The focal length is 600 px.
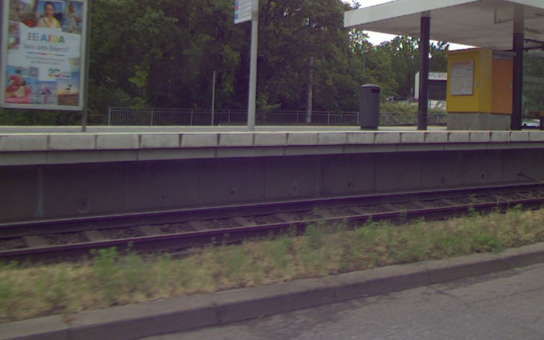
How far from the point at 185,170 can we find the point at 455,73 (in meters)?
8.76

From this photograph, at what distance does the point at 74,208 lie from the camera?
8.74 metres

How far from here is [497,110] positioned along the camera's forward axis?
51.1 feet

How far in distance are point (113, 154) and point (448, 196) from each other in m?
5.70

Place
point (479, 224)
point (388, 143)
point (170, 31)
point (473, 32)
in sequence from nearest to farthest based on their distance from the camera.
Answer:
point (479, 224), point (388, 143), point (473, 32), point (170, 31)

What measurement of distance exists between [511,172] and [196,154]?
26.0 feet

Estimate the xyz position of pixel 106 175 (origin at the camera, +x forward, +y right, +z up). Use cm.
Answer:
(896, -242, -7)

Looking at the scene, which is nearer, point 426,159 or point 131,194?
point 131,194

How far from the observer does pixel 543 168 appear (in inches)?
558

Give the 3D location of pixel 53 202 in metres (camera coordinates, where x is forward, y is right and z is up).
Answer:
(8.56, -3.04, -0.42)

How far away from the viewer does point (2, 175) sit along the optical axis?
26.9 ft

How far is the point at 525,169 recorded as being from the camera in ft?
45.3

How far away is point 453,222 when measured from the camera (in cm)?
694

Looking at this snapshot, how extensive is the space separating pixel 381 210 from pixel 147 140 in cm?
364

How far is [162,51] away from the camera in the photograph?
33041mm

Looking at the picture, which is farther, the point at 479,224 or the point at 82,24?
the point at 82,24

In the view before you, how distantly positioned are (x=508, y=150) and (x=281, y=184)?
5947mm

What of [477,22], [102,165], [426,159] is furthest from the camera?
[477,22]

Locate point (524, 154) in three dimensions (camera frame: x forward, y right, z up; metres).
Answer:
(13.81, 5.82, 0.35)

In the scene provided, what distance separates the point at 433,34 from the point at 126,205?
11717mm

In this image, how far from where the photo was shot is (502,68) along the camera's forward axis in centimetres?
1551

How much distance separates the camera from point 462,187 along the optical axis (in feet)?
35.5
